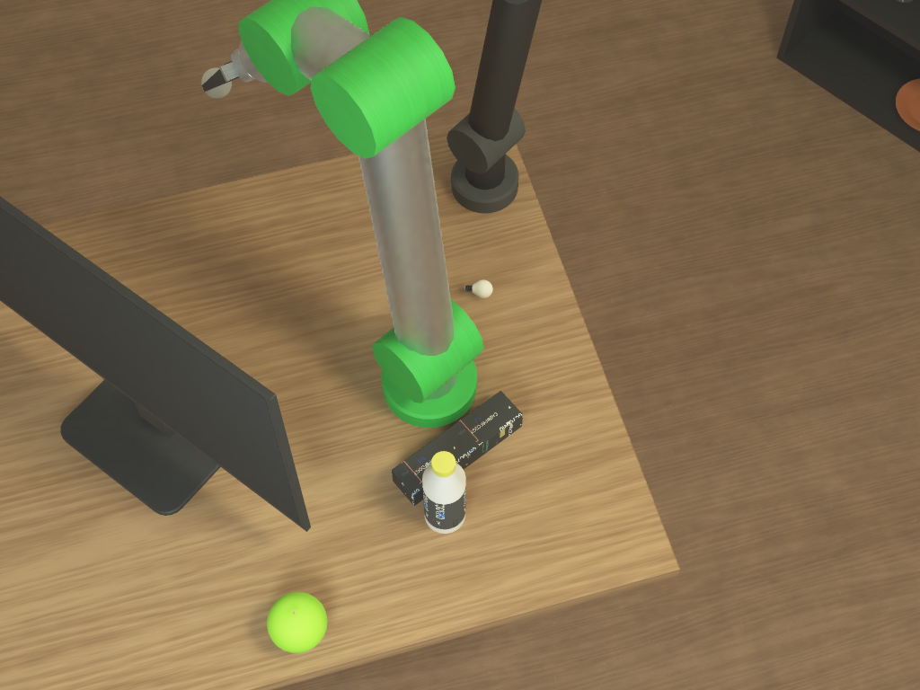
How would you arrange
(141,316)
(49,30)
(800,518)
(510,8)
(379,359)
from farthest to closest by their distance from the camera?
(49,30) → (800,518) → (379,359) → (510,8) → (141,316)

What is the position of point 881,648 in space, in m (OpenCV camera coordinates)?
(0.777, 0.558, 2.440)

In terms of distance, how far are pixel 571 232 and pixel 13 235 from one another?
1.561 metres

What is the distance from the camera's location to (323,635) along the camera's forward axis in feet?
5.490

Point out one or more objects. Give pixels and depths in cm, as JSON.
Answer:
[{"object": "box", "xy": [461, 442], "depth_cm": 179.7}, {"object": "bottle", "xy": [444, 493], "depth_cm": 166.5}]

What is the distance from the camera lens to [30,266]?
158.9 centimetres

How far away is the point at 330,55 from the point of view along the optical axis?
1.402 meters

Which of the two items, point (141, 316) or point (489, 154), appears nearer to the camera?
point (141, 316)

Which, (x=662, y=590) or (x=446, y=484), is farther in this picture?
(x=662, y=590)

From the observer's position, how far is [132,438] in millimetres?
1831

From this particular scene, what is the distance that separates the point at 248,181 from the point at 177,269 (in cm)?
18.7

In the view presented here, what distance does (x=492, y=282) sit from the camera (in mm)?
1968

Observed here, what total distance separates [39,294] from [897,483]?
170.9 centimetres

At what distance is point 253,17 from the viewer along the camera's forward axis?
148.8 centimetres

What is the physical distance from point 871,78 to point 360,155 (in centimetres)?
204.1

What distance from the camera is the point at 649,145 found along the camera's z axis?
3.009 m

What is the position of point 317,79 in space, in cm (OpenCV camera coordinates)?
(-14.5, -27.1, 135.3)

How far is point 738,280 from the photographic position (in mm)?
2831
